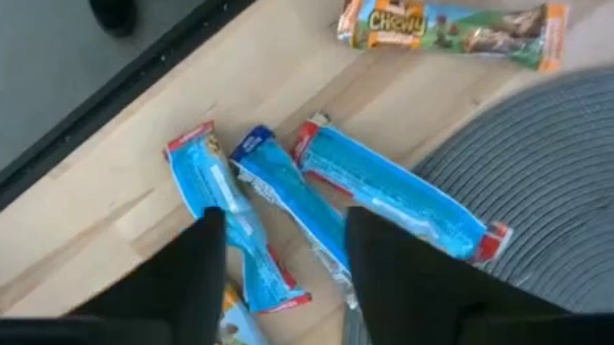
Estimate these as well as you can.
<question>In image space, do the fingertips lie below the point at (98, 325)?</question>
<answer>no</answer>
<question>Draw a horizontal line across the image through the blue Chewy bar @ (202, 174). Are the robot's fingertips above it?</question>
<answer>no</answer>
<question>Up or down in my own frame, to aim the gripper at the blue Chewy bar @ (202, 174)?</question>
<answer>down</answer>
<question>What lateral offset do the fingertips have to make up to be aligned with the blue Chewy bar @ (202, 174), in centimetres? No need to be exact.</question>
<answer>4 left</answer>
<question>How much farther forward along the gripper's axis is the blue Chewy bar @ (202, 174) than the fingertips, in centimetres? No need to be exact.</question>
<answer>14</answer>
